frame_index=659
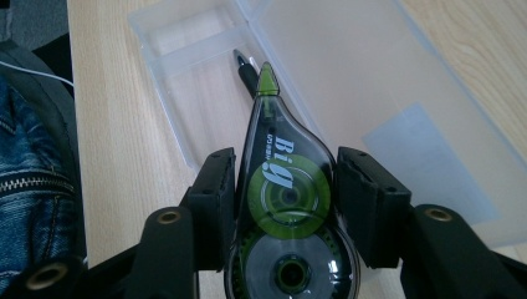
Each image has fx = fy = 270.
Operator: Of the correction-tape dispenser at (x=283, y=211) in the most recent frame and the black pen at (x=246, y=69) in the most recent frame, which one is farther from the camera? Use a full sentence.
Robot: Of the black pen at (x=246, y=69) in the most recent frame and the correction-tape dispenser at (x=283, y=211) in the most recent frame, the one farther from the camera is the black pen.
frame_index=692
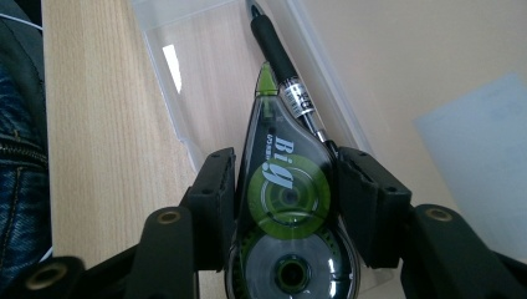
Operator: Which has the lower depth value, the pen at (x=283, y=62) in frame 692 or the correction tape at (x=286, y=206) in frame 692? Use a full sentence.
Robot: Of the correction tape at (x=286, y=206) in frame 692 and the pen at (x=283, y=62) in frame 692, the one nearer the lens is the correction tape.
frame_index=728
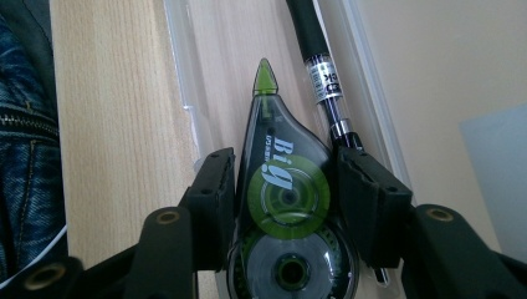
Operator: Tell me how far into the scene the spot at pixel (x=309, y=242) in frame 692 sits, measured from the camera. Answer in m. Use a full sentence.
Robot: The z-distance from the camera to the spot at pixel (x=309, y=242) in frame 692 is 0.083 m.
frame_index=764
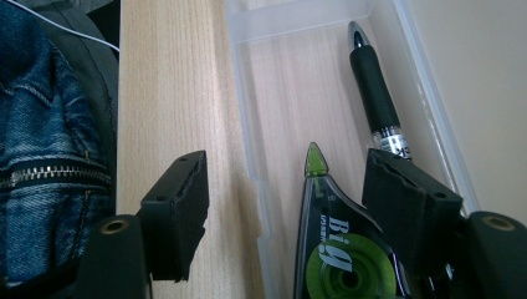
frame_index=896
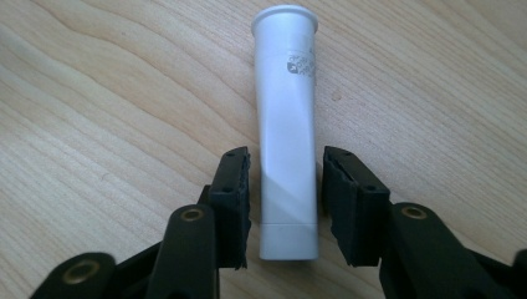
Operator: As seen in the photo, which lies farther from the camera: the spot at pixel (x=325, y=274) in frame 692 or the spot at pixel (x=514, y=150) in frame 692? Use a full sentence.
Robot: Given the spot at pixel (x=325, y=274) in frame 692 and the spot at pixel (x=514, y=150) in frame 692, the farther one from the lens is the spot at pixel (x=514, y=150) in frame 692.
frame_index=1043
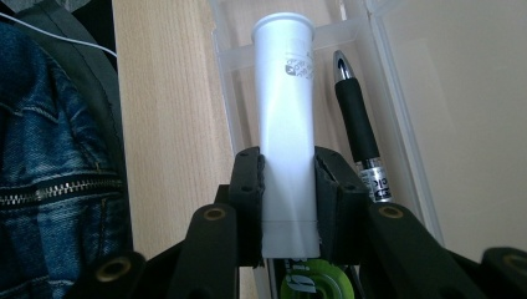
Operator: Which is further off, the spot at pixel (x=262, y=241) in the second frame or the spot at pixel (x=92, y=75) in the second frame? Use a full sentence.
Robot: In terms of distance to the camera, between the spot at pixel (x=262, y=241) in the second frame and the spot at pixel (x=92, y=75) in the second frame the larger belongs to the spot at pixel (x=92, y=75) in the second frame.
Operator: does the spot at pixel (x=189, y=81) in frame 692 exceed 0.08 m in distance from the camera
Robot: yes
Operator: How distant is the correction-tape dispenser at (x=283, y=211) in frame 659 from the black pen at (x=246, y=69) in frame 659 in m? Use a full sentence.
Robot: Measured in 3D, the distance from the black pen at (x=246, y=69) in frame 659 to the correction-tape dispenser at (x=283, y=211) in frame 659 is 0.123 m.
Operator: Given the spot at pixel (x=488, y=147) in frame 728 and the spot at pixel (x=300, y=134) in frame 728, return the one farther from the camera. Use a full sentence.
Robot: Ranking the spot at pixel (x=488, y=147) in frame 728 and the spot at pixel (x=300, y=134) in frame 728 by depth, the farther comes out as the spot at pixel (x=488, y=147) in frame 728.
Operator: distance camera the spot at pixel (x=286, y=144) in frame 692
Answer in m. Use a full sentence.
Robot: The picture puts the spot at pixel (x=286, y=144) in frame 692 at a depth of 0.088 m.
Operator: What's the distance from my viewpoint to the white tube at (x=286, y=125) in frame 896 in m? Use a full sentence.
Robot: Looking through the camera, the white tube at (x=286, y=125) in frame 896 is about 0.093 m away.
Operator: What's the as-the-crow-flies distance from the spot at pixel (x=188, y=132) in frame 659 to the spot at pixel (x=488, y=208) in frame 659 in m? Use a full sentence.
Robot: As the crow flies, the spot at pixel (x=188, y=132) in frame 659 to the spot at pixel (x=488, y=208) in frame 659 is 0.192 m.
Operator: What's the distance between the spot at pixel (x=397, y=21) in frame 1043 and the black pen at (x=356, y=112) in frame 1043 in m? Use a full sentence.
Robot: In the real scene, the spot at pixel (x=397, y=21) in frame 1043 and the black pen at (x=356, y=112) in frame 1043 are separated by 0.056 m, point to point.
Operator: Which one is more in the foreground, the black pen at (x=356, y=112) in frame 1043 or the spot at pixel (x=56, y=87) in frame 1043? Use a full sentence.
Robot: Of the black pen at (x=356, y=112) in frame 1043 and the spot at pixel (x=56, y=87) in frame 1043, the camera is closer to the black pen at (x=356, y=112) in frame 1043.
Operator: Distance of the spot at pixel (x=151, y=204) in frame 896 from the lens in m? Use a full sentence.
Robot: From the lens, the spot at pixel (x=151, y=204) in frame 896 is about 0.110 m away.
